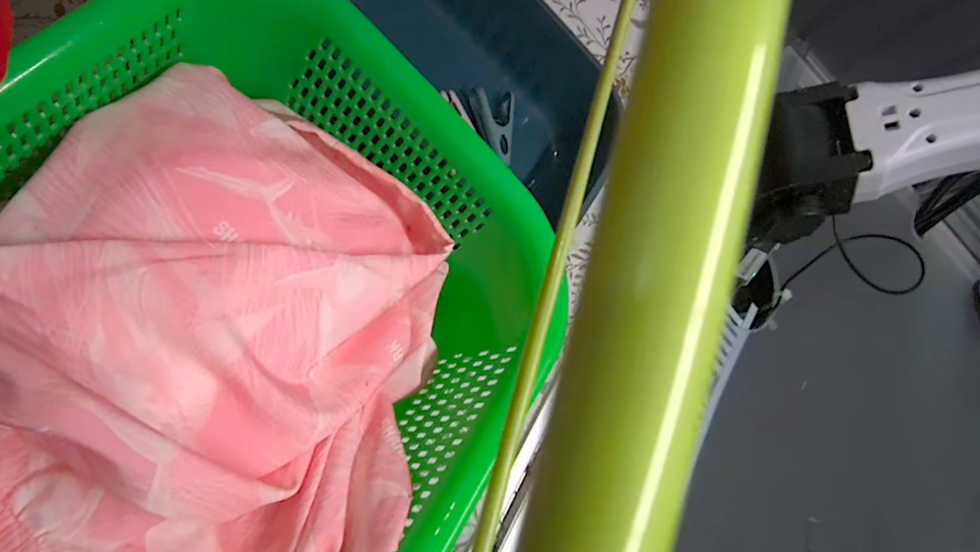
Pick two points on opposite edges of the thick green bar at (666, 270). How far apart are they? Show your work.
Physical span ≈ 1.2 cm
Edges: (592, 253), (731, 286)
Apparent span = √((731 − 592)² + (286 − 253)²) = 143 px
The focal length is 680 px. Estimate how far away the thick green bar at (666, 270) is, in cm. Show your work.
Depth = focal length × physical span ÷ apparent span = 680 × 1.2 ÷ 143 = 5.7 cm
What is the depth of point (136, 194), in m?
0.296
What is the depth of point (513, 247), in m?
0.384
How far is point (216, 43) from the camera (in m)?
0.368
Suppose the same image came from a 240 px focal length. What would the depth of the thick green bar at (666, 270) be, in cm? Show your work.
Depth = focal length × physical span ÷ apparent span = 240 × 1.2 ÷ 143 = 2.0 cm
